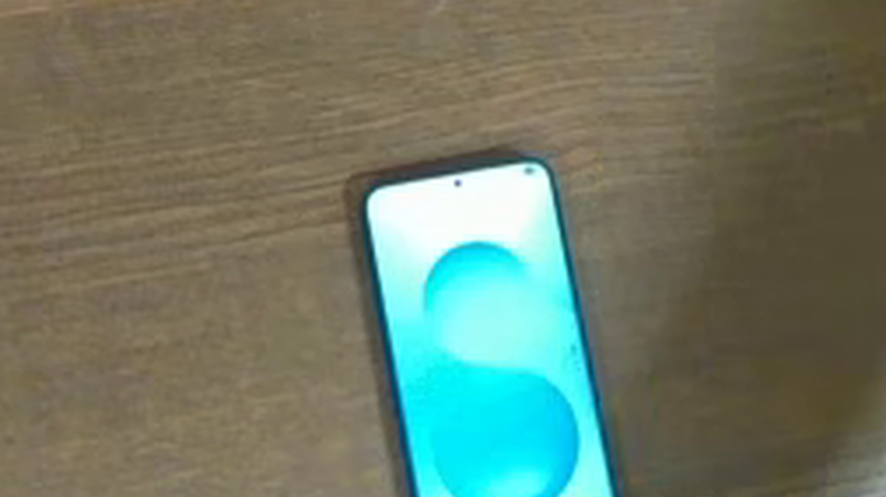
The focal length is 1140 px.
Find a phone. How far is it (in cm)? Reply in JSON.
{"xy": [509, 460], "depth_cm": 42.0}
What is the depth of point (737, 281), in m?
0.463
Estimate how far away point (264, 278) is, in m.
0.424
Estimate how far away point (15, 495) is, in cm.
39.2
